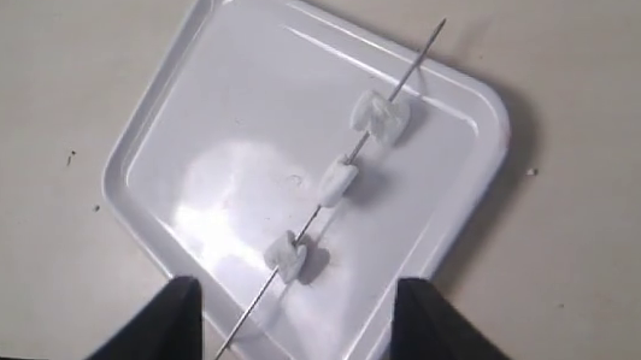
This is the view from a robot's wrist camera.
Scanning the photo from its left edge to its right, does the centre come before or after the metal skewer at 422,53? Before
Scanning the photo from its right edge to its left, does the centre come after or before the metal skewer at 422,53? After
